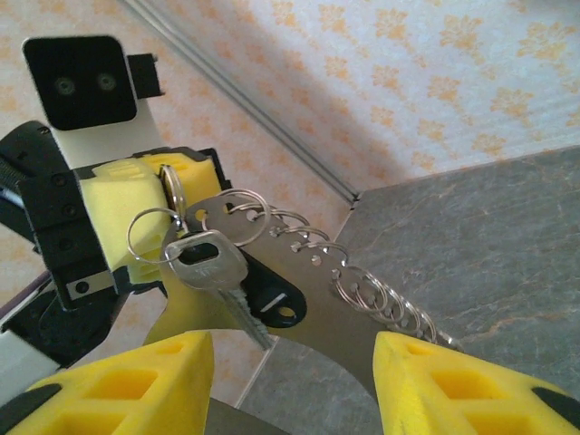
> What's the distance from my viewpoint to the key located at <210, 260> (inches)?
Approximately 4.5 inches.
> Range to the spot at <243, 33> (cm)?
Roughly 68.1 centimetres.
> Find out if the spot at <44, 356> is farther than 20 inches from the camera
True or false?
False
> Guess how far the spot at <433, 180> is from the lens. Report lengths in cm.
Around 69.3 centimetres.
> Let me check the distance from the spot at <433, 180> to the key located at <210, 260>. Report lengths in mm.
About 657 millimetres.
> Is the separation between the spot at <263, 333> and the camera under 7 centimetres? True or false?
False
